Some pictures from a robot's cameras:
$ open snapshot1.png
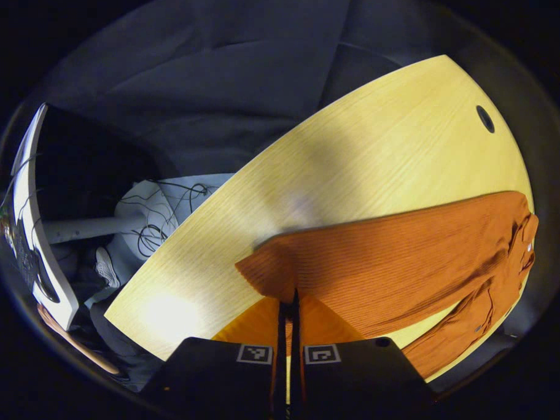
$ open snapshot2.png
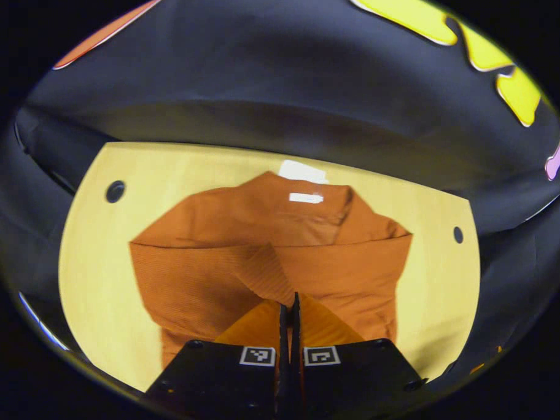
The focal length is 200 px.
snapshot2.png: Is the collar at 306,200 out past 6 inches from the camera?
yes
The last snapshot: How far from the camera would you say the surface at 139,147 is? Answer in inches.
It's roughly 13.3 inches from the lens.
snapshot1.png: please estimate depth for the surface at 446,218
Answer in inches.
5.4 inches from the camera.
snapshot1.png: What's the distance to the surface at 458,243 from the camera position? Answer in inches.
About 5.4 inches.
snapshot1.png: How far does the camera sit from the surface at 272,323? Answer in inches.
It's about 3.7 inches away.
